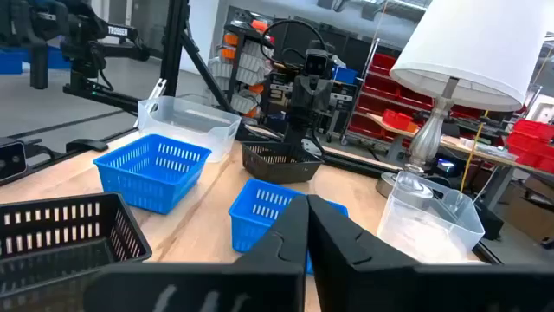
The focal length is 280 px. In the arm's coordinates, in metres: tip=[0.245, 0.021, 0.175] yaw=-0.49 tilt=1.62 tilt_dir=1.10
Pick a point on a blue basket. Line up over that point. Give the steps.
Blue basket: at (149, 157)
Spot straight below the gripper: below the picture
Error right in the picture: about -0.199 m
Error up in the picture: about 0.350 m
Picture right, in the arm's axes = (cos(yaw), sin(yaw)) = (cos(-0.49), sin(-0.49)) = (0.882, -0.471)
Picture up, in the arm's axes = (-sin(yaw), cos(yaw)) = (0.471, 0.882)
Move = error right * picture right + error up * picture up = -0.199 * (0.882, -0.471) + 0.350 * (0.471, 0.882) = (-0.011, 0.402) m
Goal = tip + move = (0.245, 0.021) + (-0.011, 0.402) = (0.234, 0.423) m
Distance to move = sqrt((-0.011)^2 + 0.402^2) = 0.402 m
Lined up to begin with (within 0.02 m)? 0.402 >= 0.02, so no
